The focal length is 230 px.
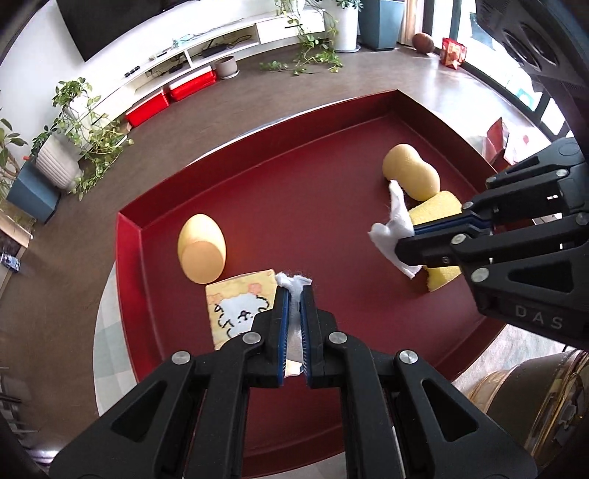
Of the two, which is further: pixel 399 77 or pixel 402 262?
pixel 399 77

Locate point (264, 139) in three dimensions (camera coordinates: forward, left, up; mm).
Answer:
(211, 28, 95)

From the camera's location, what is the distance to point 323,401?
0.128 m

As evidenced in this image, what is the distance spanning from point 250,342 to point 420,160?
0.622ft

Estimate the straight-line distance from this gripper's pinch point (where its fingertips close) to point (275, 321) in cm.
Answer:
4.1

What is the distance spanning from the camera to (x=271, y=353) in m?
0.074

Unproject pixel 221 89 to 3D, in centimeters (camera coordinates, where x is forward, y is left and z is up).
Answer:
(127.4, 48.7, 99.6)

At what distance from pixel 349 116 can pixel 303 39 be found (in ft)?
5.167

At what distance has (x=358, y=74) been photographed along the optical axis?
3.832 ft

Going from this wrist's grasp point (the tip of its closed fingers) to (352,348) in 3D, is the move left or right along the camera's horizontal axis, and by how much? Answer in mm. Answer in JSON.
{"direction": "right", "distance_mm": 21}

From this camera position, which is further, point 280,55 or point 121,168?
point 280,55

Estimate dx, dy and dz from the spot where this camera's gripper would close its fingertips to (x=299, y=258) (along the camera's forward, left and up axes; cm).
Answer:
(5.0, -0.5, 1.6)

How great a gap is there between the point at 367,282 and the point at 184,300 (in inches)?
6.01

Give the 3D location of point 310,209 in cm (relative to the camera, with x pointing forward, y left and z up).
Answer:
(20.0, -1.6, 2.3)

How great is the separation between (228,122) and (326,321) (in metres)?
1.213

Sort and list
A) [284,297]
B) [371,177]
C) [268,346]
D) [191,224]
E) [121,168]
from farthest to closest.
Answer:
[121,168]
[371,177]
[191,224]
[284,297]
[268,346]

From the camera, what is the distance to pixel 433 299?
0.150 metres

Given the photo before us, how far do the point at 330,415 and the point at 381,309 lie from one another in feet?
0.290

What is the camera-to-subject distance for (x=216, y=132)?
103.5cm

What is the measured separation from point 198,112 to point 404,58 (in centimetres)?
170.1

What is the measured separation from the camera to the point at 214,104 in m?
1.187

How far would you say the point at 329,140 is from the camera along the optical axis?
23.8cm

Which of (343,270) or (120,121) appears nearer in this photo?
(343,270)

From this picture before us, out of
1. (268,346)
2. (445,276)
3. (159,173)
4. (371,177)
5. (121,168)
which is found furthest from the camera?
(121,168)

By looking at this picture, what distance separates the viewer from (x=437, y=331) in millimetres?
138

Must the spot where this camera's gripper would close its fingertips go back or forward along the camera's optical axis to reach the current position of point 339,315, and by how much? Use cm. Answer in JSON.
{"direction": "forward", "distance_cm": 2.6}

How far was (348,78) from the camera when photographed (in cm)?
115.2
